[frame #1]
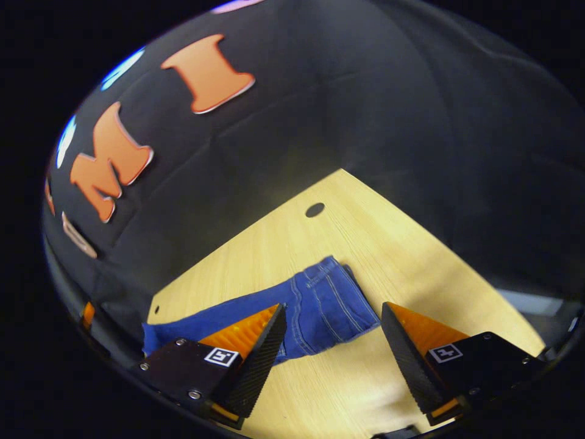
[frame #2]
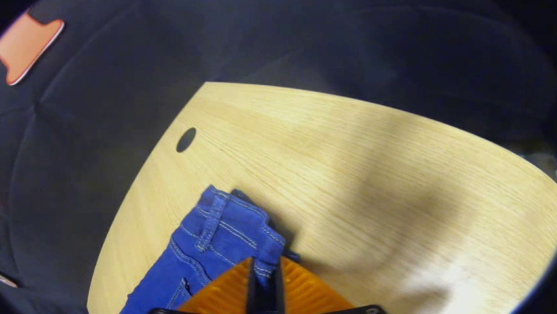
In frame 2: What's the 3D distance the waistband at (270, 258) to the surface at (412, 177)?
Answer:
115 millimeters
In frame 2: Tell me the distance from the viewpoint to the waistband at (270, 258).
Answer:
Somewhere near 125 millimeters.
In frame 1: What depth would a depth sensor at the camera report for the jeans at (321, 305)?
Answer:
Estimated at 211 millimeters.
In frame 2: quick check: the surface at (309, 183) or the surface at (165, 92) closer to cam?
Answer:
It's the surface at (309, 183).
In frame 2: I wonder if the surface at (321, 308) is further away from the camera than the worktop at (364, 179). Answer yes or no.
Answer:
no
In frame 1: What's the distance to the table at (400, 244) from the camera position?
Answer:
About 216 millimeters.
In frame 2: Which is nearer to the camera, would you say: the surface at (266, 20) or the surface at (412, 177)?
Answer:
I'd say the surface at (412, 177).
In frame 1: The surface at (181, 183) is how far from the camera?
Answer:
Roughly 423 millimeters from the viewpoint.
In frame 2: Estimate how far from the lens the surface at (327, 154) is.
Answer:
Roughly 171 millimeters.
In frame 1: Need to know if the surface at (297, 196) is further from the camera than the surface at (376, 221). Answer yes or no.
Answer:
yes
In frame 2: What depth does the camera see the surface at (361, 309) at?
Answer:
60 millimeters from the camera.
